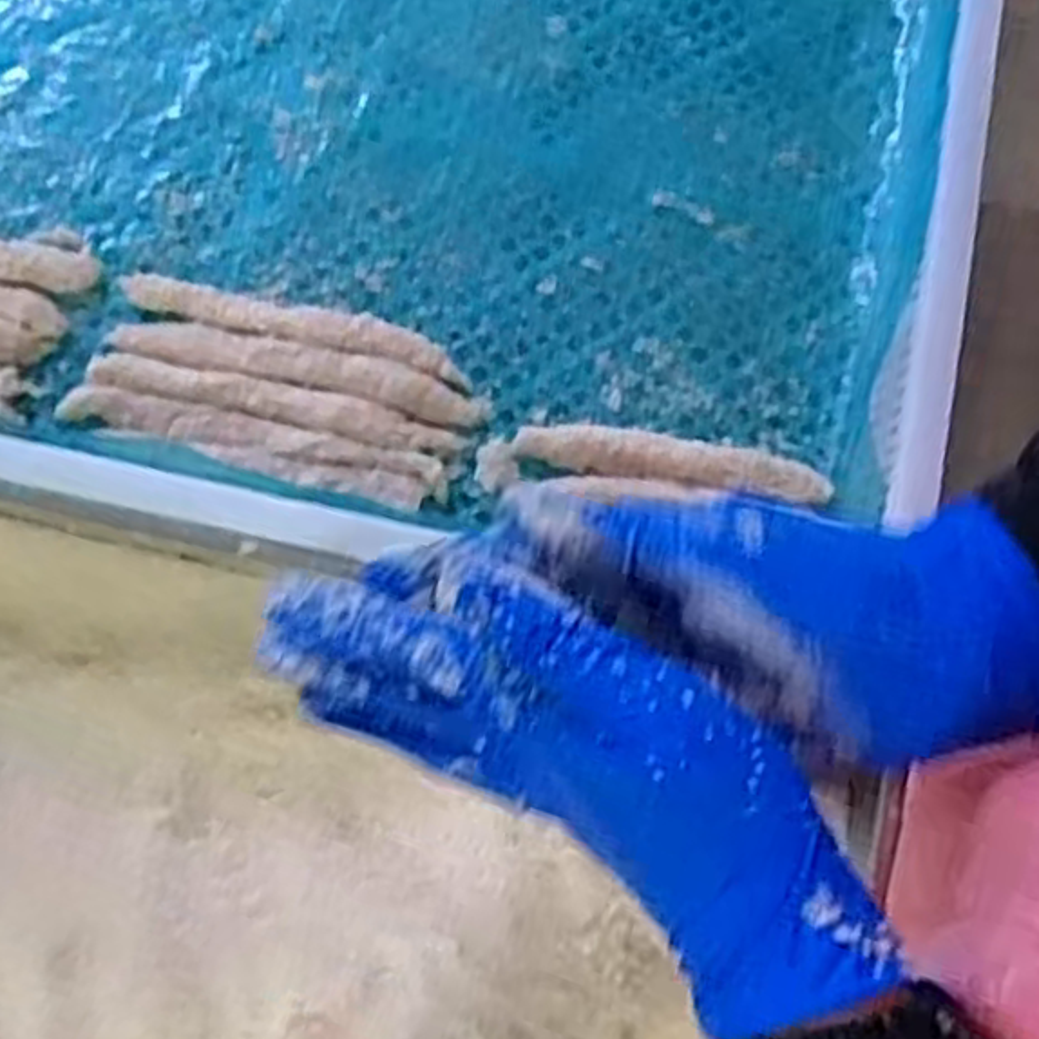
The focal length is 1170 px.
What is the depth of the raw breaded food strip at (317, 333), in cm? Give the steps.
Edges: (121, 280), (454, 364)
True size ≈ 14.6 cm
Apparent size = √((454 − 121)² + (364 − 280)²) = 343 px
Distance from the camera = focal length × true size ÷ apparent size = 1170 × 14.6 ÷ 343 = 49.8 cm
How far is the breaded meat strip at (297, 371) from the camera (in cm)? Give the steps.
Edges: (120, 325), (487, 412)
True size ≈ 15.9 cm
Apparent size = √((487 − 120)² + (412 − 325)²) = 377 px
Distance from the camera = focal length × true size ÷ apparent size = 1170 × 15.9 ÷ 377 = 49.3 cm
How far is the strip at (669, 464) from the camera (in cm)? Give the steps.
Edges: (509, 442), (832, 484)
True size ≈ 13.5 cm
Apparent size = √((832 − 509)² + (484 − 442)²) = 326 px
Distance from the camera = focal length × true size ÷ apparent size = 1170 × 13.5 ÷ 326 = 48.5 cm
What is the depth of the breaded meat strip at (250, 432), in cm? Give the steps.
Edges: (62, 398), (438, 480)
True size ≈ 15.9 cm
Apparent size = √((438 − 62)² + (480 − 398)²) = 385 px
Distance from the camera = focal length × true size ÷ apparent size = 1170 × 15.9 ÷ 385 = 48.3 cm
